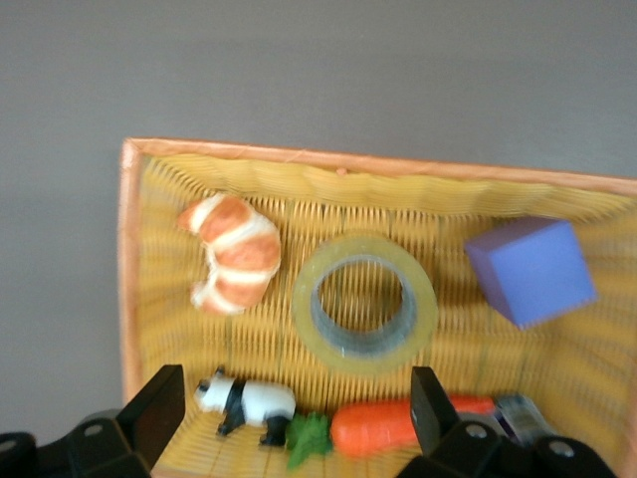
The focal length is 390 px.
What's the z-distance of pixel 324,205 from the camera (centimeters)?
33.9 cm
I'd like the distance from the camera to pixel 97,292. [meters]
0.362 m
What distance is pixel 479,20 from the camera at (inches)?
12.3 in
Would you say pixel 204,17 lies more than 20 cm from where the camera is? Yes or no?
yes
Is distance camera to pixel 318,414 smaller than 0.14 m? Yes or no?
no
